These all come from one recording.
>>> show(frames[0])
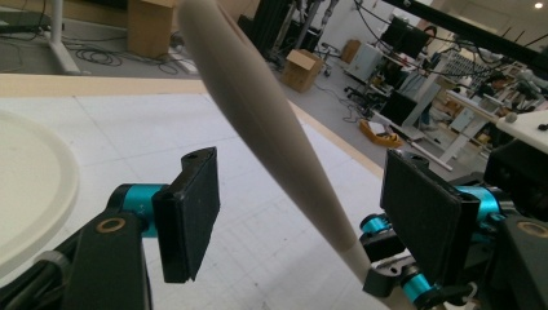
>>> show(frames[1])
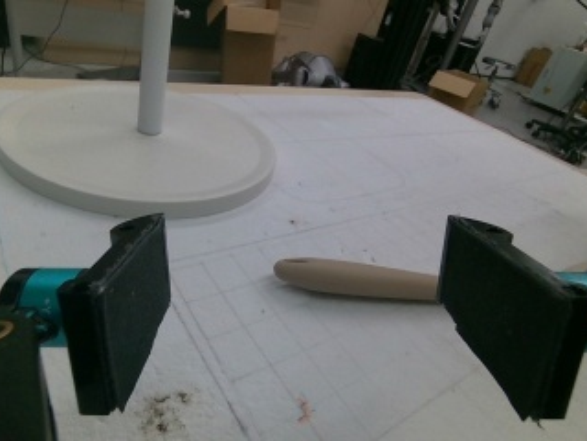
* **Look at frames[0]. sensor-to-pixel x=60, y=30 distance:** 5 feet
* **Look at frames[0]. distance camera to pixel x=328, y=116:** 9 feet
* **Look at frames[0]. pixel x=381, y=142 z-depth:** 9 feet
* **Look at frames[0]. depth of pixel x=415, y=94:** 11 feet
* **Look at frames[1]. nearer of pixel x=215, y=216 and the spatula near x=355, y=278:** the spatula near x=355, y=278
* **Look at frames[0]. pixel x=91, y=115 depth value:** 1 foot
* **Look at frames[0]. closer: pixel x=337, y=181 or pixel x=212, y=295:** pixel x=212, y=295
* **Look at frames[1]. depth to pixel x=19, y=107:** 1 foot
